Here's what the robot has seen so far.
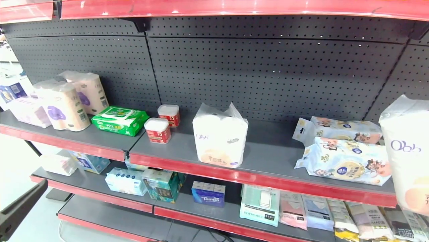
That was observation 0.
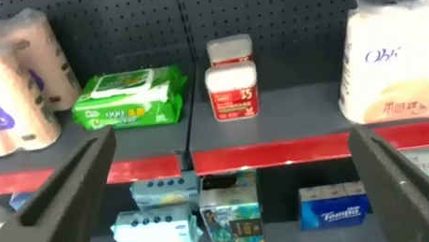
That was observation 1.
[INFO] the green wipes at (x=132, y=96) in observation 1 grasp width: 10.7 centimeters
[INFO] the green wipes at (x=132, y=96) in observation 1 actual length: 19.9 centimeters
